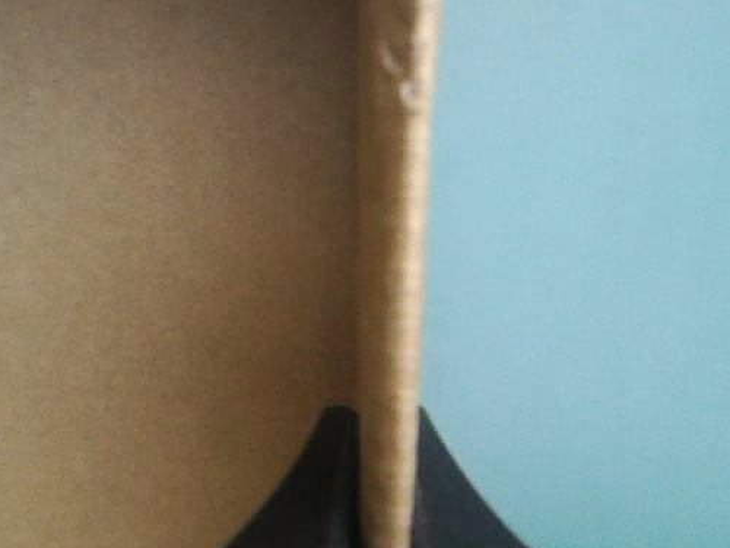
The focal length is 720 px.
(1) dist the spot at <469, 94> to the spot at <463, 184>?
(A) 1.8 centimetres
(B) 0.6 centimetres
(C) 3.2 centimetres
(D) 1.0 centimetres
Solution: (C) 3.2 centimetres
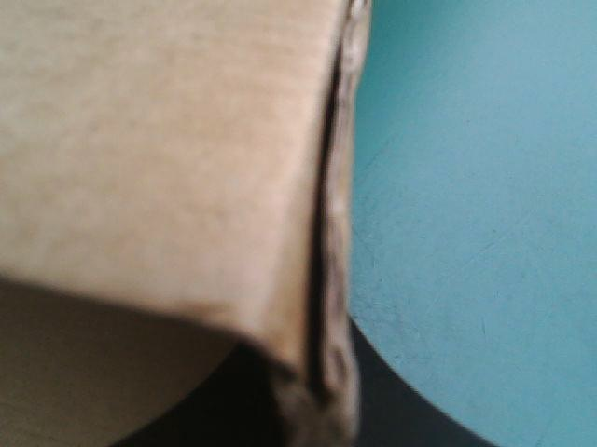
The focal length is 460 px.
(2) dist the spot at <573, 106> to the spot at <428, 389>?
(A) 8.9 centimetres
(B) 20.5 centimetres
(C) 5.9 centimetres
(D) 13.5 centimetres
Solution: (B) 20.5 centimetres
